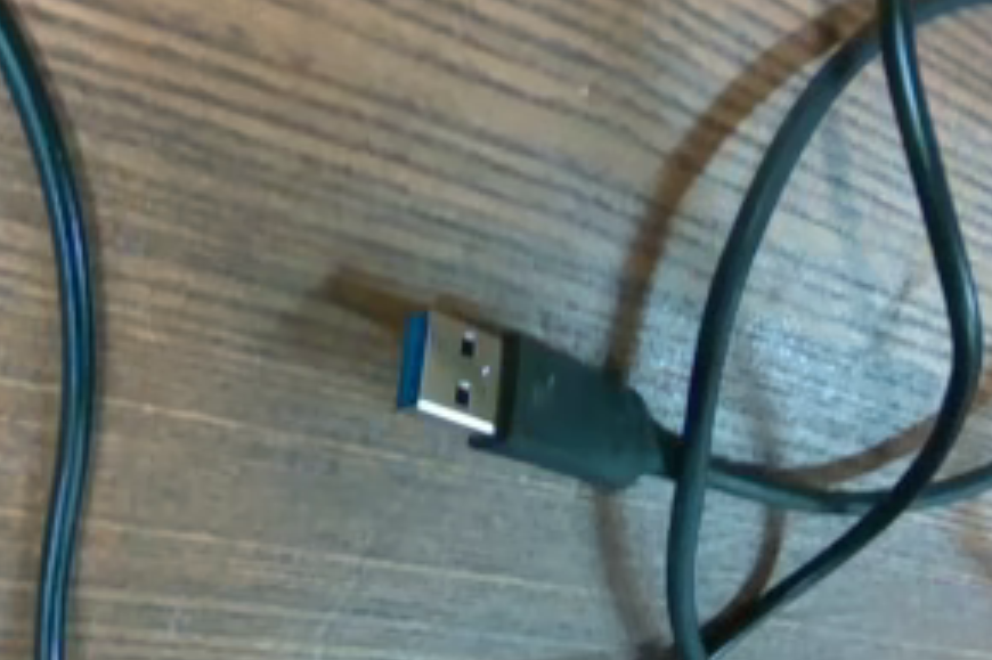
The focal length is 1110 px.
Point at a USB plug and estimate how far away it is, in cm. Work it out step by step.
Position in the image: (552, 415)
Opposite edges: (515, 456), (550, 348)
Span in the image = √((550 − 515)² + (456 − 348)²) = 114 px
Actual span ≈ 1.4 cm
Distance = focal length × actual span ÷ span in the image = 1110 × 1.4 ÷ 114 = 13.6 cm
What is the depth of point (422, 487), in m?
0.145
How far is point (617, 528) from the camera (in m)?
0.161
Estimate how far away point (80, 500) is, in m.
0.125
